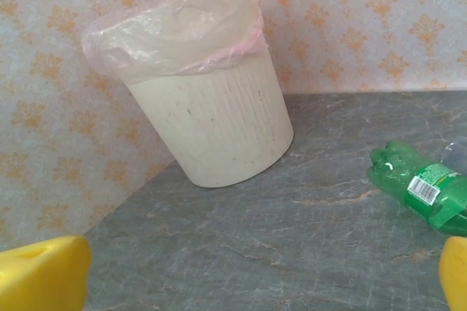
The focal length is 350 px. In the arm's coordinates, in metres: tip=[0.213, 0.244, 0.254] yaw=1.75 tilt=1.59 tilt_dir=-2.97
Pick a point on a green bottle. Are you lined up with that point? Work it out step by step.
Green bottle: pixel (434, 193)
Going straight down, the gripper lands: below the picture
Offset right in the picture ≈ 0.105 m
Offset up in the picture ≈ 0.209 m
Picture right, in the arm's axes = (cos(yaw), sin(yaw)) = (cos(1.75), sin(1.75)) = (-0.178, 0.984)
Picture up, in the arm's axes = (-sin(yaw), cos(yaw)) = (-0.984, -0.178)
Move = offset right · picture right + offset up · picture up = 0.105 · (-0.178, 0.984) + 0.209 · (-0.984, -0.178) = (-0.224, 0.066) m
Goal = tip + move = (0.213, 0.244) + (-0.224, 0.066) = (-0.011, 0.310) m
Length of the move = √((-0.224)² + 0.066²) = 0.234 m
Lined up (within 0.02 m)? 0.234 ≥ 0.02, so no
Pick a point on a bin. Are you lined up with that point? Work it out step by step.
Bin: pixel (210, 107)
Going straight down, the gripper lands: below the picture
Offset right in the picture ≈ -0.120 m
Offset up in the picture ≈ 0.405 m
Picture right, in the arm's axes = (cos(yaw), sin(yaw)) = (cos(1.75), sin(1.75)) = (-0.178, 0.984)
Picture up, in the arm's axes = (-sin(yaw), cos(yaw)) = (-0.984, -0.178)
Move = offset right · picture right + offset up · picture up = -0.120 · (-0.178, 0.984) + 0.405 · (-0.984, -0.178) = (-0.377, -0.190) m
Goal = tip + move = (0.213, 0.244) + (-0.377, -0.190) = (-0.164, 0.054) m
Length of the move = √((-0.377)² + (-0.190)²) = 0.422 m
Lined up (within 0.02 m)? 0.422 ≥ 0.02, so no
